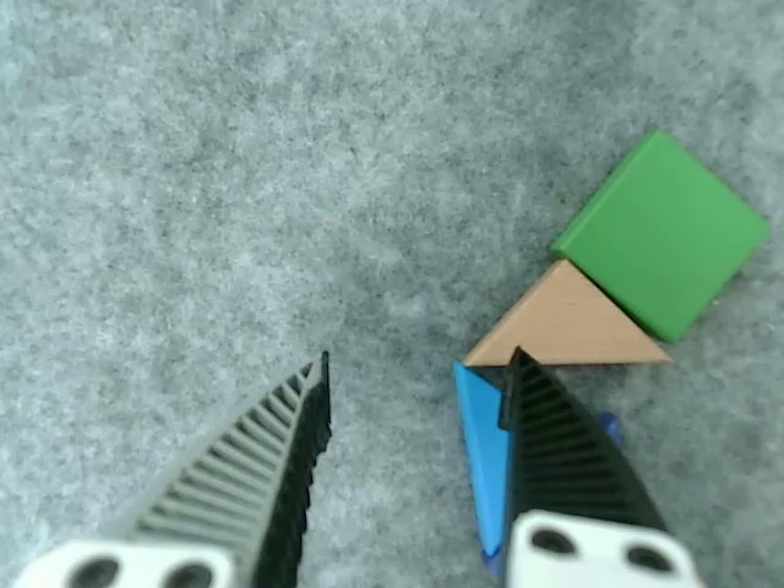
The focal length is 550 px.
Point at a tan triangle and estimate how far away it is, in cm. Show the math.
Position in the image: (567, 326)
Endpoints: (563, 260), (566, 364)
Size in pixels = sqrt((566 - 563)^2 + (364 - 260)^2) = 104 px
Actual size ≈ 2.4 cm
Depth = focal length * actual size / size in pixels = 550 * 2.4 / 104 = 12.7 cm
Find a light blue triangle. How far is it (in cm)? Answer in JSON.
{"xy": [482, 452], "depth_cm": 13.2}
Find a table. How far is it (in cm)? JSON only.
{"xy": [183, 184], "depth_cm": 13.6}
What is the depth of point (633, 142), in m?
0.133
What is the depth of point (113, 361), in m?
0.140
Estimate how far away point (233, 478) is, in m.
0.087
